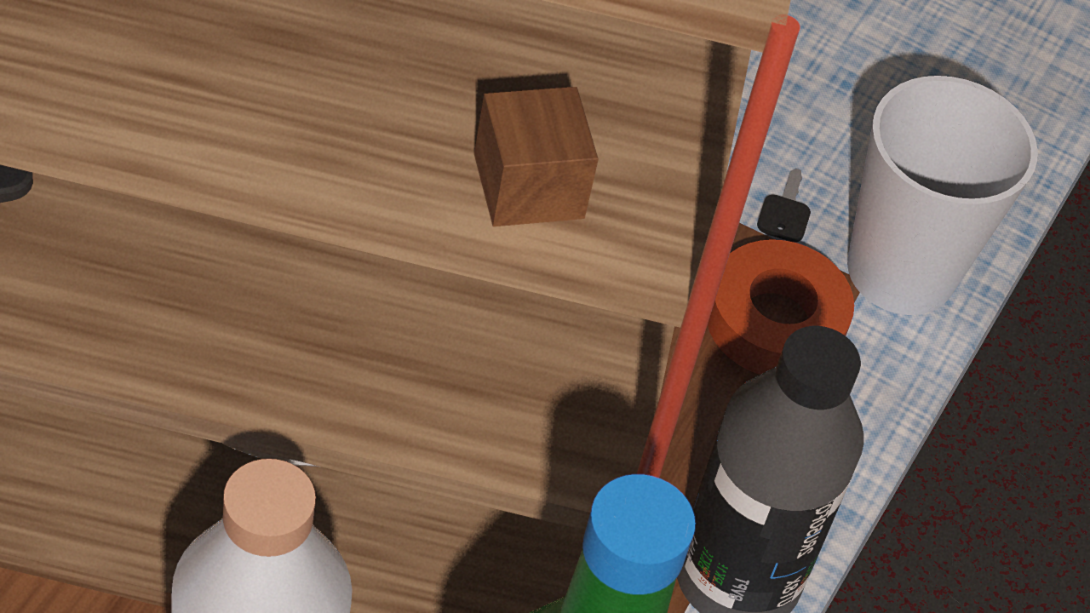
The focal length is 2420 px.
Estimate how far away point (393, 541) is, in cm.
101.2
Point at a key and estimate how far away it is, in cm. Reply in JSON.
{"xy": [785, 212], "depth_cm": 116.1}
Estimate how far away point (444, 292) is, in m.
0.93
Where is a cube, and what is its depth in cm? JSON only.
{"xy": [535, 156], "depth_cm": 76.1}
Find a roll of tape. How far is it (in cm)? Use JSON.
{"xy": [780, 277], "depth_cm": 112.4}
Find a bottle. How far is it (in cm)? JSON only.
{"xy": [776, 478], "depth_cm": 93.4}
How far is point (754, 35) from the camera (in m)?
0.68
